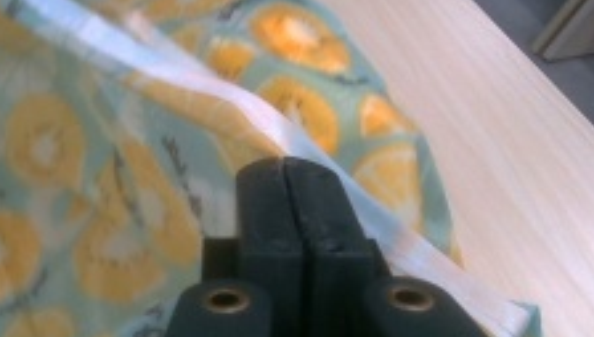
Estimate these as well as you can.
### Determine whether the spot at pixel [473, 22] is positioned at a distance of less than 80 cm from the camera. (Y/N)
Y

### What distance is there between the spot at pixel [571, 168] and the spot at pixel [544, 176], in cm?
Around 2.7 cm.

### For this image, is the spot at pixel [552, 311] less than 48 cm away from the camera? (Y/N)
Y

### Camera distance of the spot at pixel [544, 176], in cm?
39.9 cm or so.

### Give the depth of the spot at pixel [460, 202] relative to the camera. [cm]
Depth: 36.0 cm.

### What depth would a depth sensor at the camera report for the spot at pixel [308, 216], in cm?
Approximately 9.0 cm.

### What distance separates the spot at pixel [571, 168] from the camera, in cm?
Around 41.3 cm.

### The spot at pixel [136, 266] is how far from the camera, in cm?
Maybe 22.7 cm.

